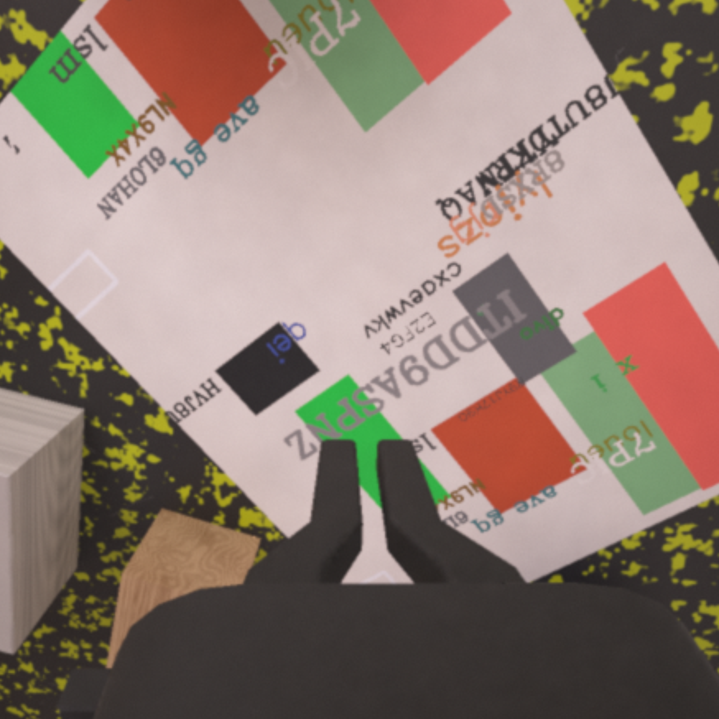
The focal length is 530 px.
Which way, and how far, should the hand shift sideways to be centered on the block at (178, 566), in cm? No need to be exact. I'd say 7 cm left.
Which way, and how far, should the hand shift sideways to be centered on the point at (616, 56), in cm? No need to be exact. I'd say 8 cm right.
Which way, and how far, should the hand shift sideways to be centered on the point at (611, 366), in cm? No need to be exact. I'd say 10 cm right.
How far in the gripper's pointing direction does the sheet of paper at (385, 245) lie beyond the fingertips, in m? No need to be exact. Roughly 0.09 m.
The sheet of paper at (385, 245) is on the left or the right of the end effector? Right.
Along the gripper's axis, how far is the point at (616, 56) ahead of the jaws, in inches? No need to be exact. 4 in forward.
